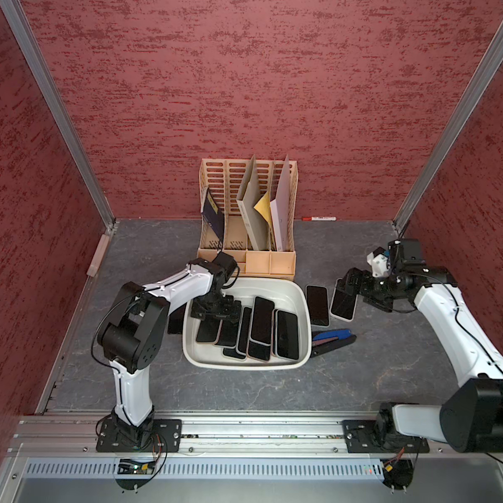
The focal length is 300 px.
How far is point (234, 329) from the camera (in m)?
0.920
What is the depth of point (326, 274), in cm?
107.3
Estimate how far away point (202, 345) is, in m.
0.905
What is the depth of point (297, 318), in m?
0.943
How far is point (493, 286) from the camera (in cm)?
81.4
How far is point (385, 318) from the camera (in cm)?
97.3
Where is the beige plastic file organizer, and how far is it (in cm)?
(249, 260), 104.3 cm
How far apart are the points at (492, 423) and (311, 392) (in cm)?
47.2
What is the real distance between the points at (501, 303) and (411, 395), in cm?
33.6
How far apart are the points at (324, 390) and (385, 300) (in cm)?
31.5
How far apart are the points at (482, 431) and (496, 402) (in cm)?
4.8
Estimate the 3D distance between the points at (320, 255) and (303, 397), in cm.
50.8
